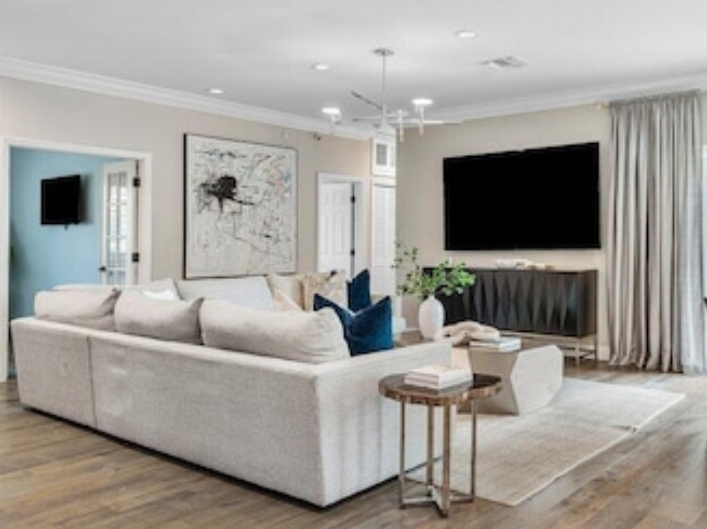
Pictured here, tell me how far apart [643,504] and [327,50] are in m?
3.86

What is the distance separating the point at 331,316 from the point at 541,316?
13.0ft

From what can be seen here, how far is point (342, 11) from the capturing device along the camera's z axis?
14.4 ft

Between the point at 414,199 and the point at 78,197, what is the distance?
11.8 ft

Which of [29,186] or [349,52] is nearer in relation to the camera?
[349,52]

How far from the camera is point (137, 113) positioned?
669 centimetres

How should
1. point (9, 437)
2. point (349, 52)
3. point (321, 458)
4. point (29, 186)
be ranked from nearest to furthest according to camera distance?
point (321, 458)
point (9, 437)
point (349, 52)
point (29, 186)

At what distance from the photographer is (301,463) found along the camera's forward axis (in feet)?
9.81

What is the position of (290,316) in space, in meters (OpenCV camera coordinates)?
(-0.27, 0.23, 3.16)

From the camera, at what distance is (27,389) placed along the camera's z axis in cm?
484

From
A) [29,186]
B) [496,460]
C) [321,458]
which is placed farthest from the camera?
[29,186]

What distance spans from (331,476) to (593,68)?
4.20m

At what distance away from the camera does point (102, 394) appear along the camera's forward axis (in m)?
4.15

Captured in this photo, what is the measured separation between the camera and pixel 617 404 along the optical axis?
4.67 meters

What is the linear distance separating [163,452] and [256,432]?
33.4 inches

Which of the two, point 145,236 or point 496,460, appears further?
point 145,236

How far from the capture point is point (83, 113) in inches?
248

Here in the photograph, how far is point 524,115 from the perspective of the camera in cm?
703

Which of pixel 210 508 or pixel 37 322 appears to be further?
pixel 37 322

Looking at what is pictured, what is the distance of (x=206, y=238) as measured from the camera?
23.6 ft

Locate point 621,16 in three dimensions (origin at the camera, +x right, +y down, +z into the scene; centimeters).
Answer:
(173, -160, 425)

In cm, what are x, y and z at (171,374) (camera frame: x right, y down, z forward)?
(-90, 56, 360)

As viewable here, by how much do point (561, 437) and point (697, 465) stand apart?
781 mm
